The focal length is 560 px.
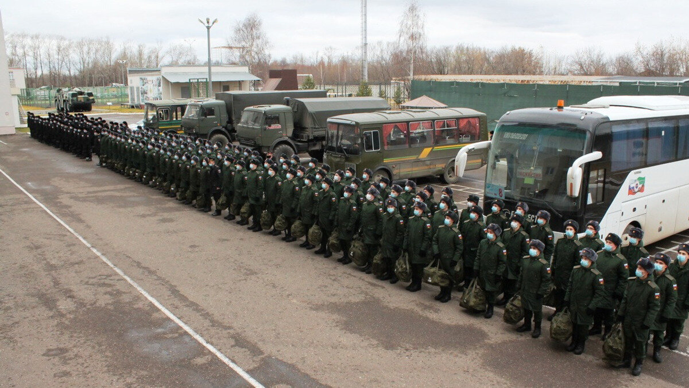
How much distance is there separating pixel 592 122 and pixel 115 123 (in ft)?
61.1

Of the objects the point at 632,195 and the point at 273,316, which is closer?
the point at 273,316

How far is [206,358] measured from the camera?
6.68m

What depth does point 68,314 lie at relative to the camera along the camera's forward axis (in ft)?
26.2

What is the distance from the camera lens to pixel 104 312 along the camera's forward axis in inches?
316

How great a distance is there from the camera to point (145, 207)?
48.5 feet

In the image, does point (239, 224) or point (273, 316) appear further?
point (239, 224)

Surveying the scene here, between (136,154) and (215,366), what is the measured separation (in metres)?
12.7

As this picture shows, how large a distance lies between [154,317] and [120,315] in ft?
1.62

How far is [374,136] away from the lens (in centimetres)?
1609

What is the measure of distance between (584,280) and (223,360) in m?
4.37

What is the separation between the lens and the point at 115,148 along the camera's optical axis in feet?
63.7

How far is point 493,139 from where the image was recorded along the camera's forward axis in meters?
10.1

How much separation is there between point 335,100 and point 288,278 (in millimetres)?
13118

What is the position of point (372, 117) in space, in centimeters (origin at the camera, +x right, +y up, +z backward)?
(83, 222, -1638)

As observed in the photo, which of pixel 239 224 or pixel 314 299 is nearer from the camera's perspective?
pixel 314 299

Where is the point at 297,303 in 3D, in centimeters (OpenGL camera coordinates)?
(-70, -163, -841)

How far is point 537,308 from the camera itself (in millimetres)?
7207

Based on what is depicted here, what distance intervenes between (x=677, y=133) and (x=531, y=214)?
4157 mm

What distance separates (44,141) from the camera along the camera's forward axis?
28859mm

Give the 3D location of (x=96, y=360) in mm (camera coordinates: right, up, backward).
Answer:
(-2921, -1959, -6633)

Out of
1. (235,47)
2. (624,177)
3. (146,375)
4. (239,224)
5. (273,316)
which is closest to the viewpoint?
(146,375)

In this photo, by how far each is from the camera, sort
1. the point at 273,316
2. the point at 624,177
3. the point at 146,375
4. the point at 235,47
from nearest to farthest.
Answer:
the point at 146,375, the point at 273,316, the point at 624,177, the point at 235,47
